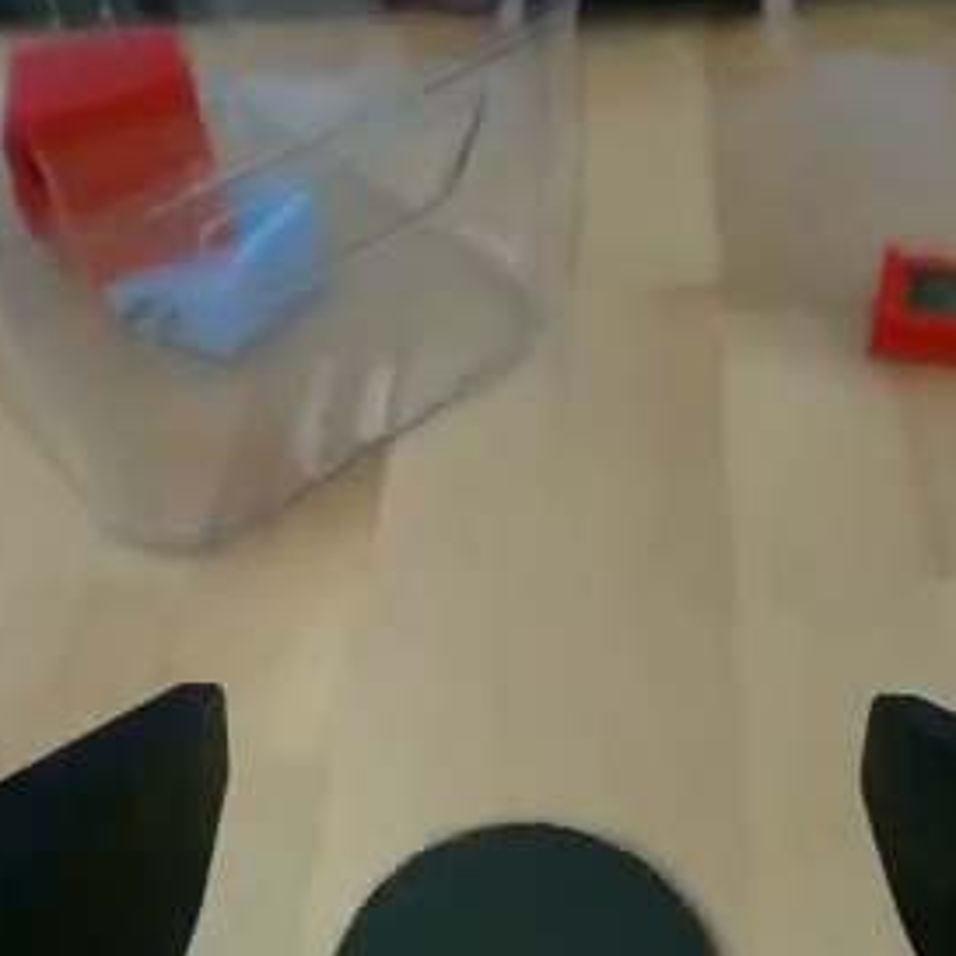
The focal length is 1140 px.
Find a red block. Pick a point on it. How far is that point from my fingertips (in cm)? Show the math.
Where the fingertips would meet: at (539, 739), depth ≈ 11.0 cm
Red block: at (110, 148), depth ≈ 30.7 cm
Ahead = object depth - fingertip depth = 30.7 - 11.0 = 19.7 cm
Right of the fingertips ≈ -9.8 cm
Down from the fingertips ≈ -12.5 cm
Distance = sqrt(ahead^2 + right^2 + down^2) = sqrt(19.7^2 + (-9.8)^2 + (-12.5)^2) = 25.3 cm
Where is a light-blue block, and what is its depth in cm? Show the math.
Position in the image: (208, 302)
Opposite edges: (161, 334), (316, 214)
Size in pixels = sqrt((316 - 161)^2 + (334 - 214)^2) = 196 px
Real size ≈ 6.4 cm
Depth = focal length * real size / size in pixels = 1140 * 6.4 / 196 = 37.2 cm
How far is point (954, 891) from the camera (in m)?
0.090
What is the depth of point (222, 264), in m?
0.342
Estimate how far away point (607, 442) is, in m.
0.316
